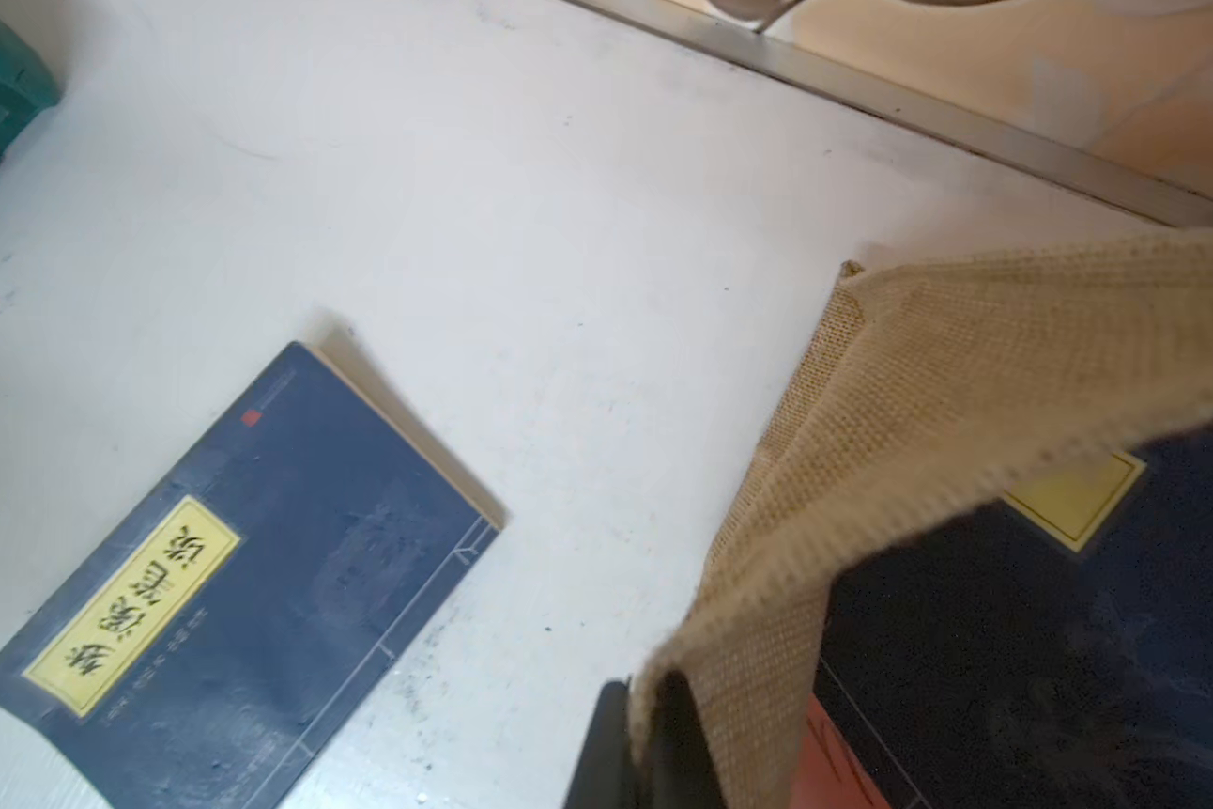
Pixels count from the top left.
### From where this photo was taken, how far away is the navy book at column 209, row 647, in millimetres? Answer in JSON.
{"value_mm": 284}

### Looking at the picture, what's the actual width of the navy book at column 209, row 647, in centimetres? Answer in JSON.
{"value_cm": 13.3}

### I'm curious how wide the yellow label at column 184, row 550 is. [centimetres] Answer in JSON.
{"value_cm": 3.2}

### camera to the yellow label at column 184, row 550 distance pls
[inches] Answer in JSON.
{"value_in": 11.4}

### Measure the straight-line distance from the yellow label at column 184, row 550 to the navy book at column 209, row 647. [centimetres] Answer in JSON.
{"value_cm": 4.3}

